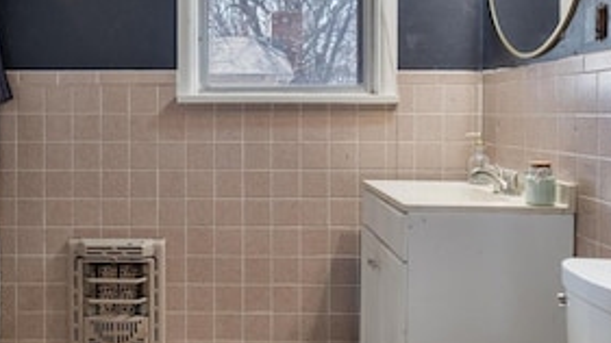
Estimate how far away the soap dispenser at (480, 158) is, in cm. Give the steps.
Edge pixels: (478, 132), (481, 184)
Actual size ≈ 16.6 cm
Size in pixels = √((481 - 478)² + (184 - 132)²) = 52 px
Focal length ≈ 680 px
Distance = focal length × actual size / size in pixels = 680 × 16.6 / 52 = 217.1 cm
